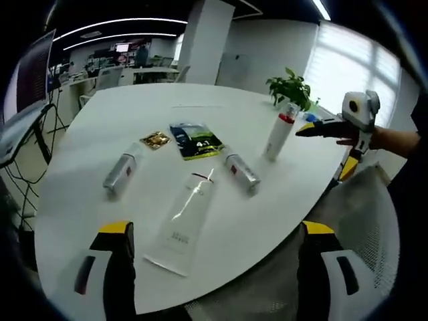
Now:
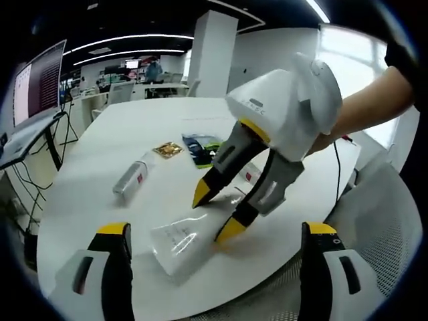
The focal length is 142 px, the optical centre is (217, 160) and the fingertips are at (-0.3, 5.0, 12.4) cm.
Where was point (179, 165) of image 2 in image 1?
[167, 156]
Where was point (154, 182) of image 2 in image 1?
[143, 174]
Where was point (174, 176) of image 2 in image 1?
[162, 168]
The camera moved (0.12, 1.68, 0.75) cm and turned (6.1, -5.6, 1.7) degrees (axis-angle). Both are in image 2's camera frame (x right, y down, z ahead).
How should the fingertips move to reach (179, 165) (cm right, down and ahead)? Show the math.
Same point in image 1: (167, 156)
Lens distortion: small
Corrected for the turn = (167, 156) rotated by (-6.1, 5.6, -1.7) degrees = (182, 172)
Disparity in y = 172 - 165 = 7 px, too small to triangulate
Depth by eye: about 30.6 cm
Right of the camera = (x - centre x) * depth / focal length = (179 - 217) * 30.6 / 142 = -8.2 cm
Down from the camera = (y - centre y) * depth / focal length = (165 - 160) * 30.6 / 142 = 1.1 cm
Offset = (right, down, depth) - fingertips = (-8.2, 1.1, 30.6) - (-0.3, 5.0, 12.4) = (-7.9, -3.9, 18.2) cm
If I closed now, would that point be between the fingertips? no
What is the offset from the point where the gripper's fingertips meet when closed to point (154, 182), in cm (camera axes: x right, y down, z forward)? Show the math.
Same point in image 1: (143, 174)
Lens distortion: small
Corrected for the turn = (143, 174) rotated by (-6.1, 5.6, -1.7) degrees = (159, 190)
Disparity in y = 190 - 182 = 8 px, too small to triangulate
Depth by eye: about 25.0 cm
Right of the camera: about -12.0 cm
Down from the camera: about 4.1 cm
Offset = (right, down, depth) - fingertips = (-12.0, 4.1, 25.0) - (-0.3, 5.0, 12.4) = (-11.7, -0.9, 12.6) cm
If I closed now, would that point be between the fingertips? no
